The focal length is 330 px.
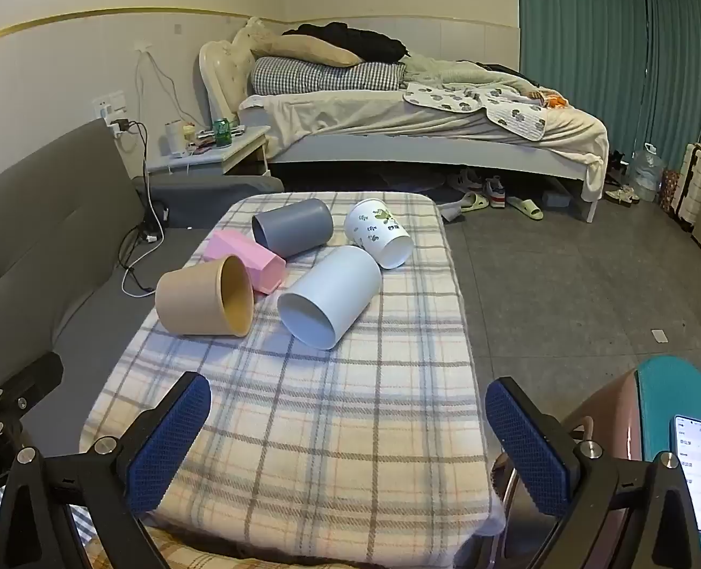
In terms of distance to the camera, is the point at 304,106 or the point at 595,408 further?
the point at 304,106

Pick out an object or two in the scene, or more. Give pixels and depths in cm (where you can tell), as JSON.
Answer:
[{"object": "white patterned cup", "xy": [377, 231], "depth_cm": 41.1}, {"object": "grey cup", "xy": [294, 228], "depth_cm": 43.3}, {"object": "pink angular cup", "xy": [242, 253]}, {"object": "phone", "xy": [693, 468]}, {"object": "plaid-covered table", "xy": [323, 446], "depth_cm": 24.9}, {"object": "tan cup", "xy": [204, 298], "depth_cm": 30.2}]

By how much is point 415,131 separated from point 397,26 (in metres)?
1.68

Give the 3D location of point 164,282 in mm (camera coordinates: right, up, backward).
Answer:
(-201, 2, -318)

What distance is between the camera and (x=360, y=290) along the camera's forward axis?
329 mm

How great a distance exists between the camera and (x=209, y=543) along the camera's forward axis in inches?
7.72

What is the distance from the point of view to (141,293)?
730mm

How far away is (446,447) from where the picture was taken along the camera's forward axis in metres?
0.24

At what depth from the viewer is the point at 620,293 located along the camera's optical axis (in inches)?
42.17

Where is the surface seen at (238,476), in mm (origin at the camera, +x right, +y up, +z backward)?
(-90, -156, -225)

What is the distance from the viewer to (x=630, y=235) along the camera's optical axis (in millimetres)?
1433

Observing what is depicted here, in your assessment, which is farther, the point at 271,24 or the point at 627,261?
the point at 271,24

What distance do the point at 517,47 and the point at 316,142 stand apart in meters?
2.25

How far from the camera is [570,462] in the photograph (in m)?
0.06

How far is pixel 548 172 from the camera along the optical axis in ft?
4.56

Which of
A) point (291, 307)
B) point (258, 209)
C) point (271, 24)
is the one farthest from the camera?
point (271, 24)

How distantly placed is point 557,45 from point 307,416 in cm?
348.1

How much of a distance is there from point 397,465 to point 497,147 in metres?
1.55
